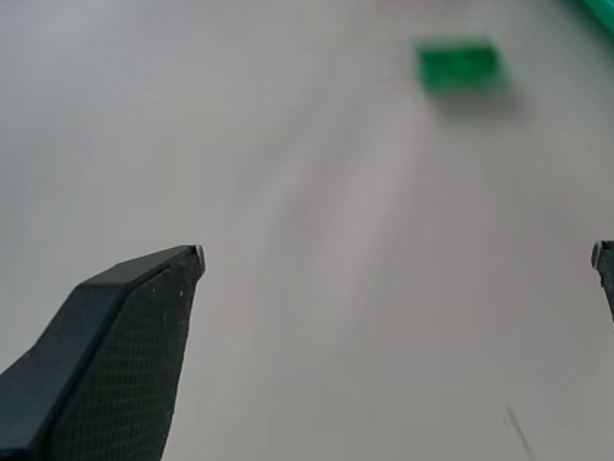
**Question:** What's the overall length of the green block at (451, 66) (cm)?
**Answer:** around 3.1 cm

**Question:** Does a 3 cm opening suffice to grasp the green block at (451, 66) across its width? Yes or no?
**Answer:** yes

